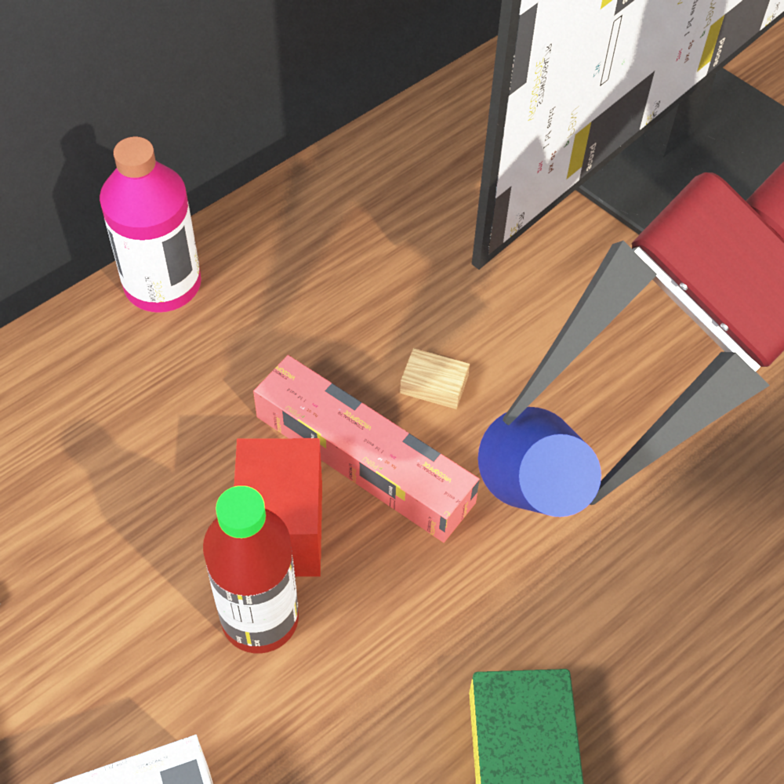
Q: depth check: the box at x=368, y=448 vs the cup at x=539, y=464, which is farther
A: The box.
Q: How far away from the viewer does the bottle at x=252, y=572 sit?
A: 32.2 inches.
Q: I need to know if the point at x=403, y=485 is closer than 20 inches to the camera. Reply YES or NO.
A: NO.
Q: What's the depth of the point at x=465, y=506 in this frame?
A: 38.3 inches.
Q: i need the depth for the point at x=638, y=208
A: 45.2 inches.
